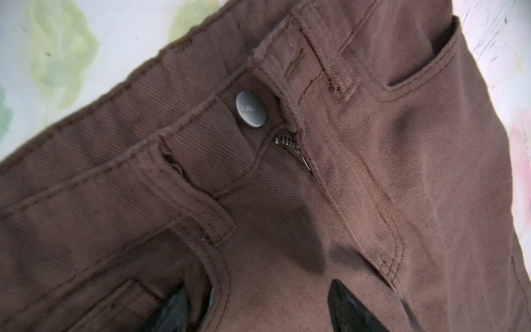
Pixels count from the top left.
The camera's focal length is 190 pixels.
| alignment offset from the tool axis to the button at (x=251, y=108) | 0.3 centimeters left, 7.6 centimeters up |
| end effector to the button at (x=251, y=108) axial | 3.3 centimeters |
